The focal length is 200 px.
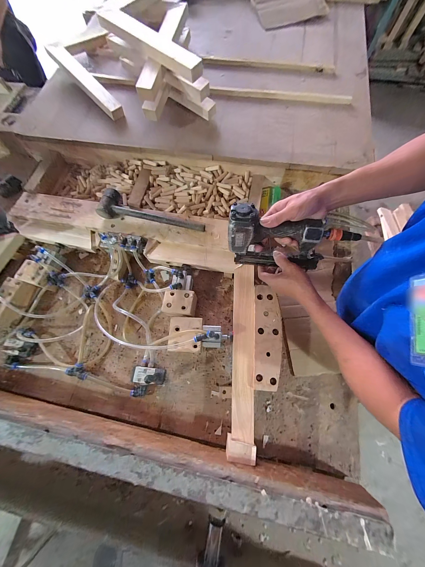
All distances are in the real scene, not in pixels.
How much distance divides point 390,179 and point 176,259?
48.9cm

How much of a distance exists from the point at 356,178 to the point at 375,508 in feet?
1.947

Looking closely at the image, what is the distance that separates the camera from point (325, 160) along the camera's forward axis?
586 mm

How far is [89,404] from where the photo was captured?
485 millimetres

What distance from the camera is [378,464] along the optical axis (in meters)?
1.070

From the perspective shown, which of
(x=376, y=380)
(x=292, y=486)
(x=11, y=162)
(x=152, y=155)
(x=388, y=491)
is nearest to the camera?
(x=376, y=380)

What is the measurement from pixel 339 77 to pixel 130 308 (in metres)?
1.081

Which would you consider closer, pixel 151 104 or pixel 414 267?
pixel 414 267

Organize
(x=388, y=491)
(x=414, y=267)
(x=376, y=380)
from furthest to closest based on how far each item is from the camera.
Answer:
(x=388, y=491)
(x=376, y=380)
(x=414, y=267)

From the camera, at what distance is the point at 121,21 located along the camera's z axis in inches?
22.21

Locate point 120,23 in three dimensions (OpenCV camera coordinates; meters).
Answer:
(-0.264, -0.750, 0.564)

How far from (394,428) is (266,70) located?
42.27 inches

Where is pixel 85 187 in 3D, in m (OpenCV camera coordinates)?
(-0.455, -0.342, 0.700)

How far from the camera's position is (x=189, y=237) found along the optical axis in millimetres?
578

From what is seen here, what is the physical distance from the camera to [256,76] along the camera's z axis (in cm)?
69.3

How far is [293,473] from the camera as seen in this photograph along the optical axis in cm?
40.1

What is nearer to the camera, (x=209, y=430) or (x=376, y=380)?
(x=376, y=380)

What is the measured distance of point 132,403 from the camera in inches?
19.10

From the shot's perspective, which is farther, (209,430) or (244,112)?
(244,112)

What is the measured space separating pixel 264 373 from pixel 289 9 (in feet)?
4.640

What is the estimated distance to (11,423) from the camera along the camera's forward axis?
40.1 cm

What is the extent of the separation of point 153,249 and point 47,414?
18.12 inches

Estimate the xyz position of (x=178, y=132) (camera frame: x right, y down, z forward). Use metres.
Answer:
(-0.107, -0.482, 0.625)
